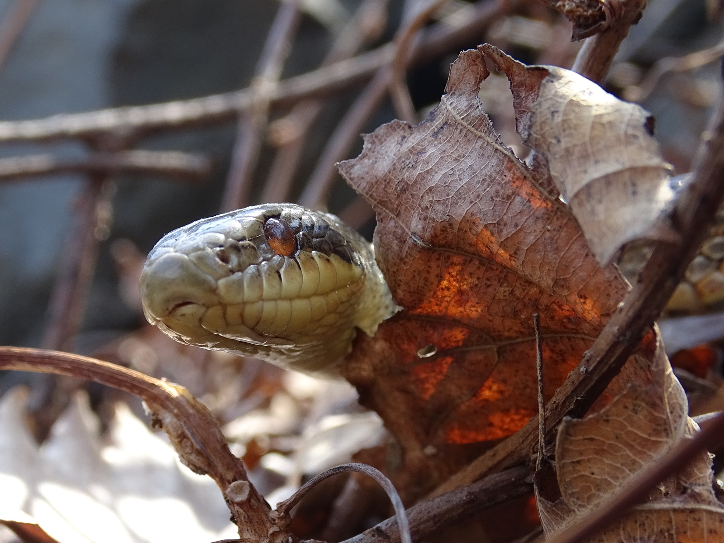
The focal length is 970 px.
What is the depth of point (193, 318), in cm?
10.0
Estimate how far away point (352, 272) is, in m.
0.12
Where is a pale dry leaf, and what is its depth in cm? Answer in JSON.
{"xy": [470, 285], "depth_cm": 10.1}
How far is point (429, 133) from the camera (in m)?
0.10
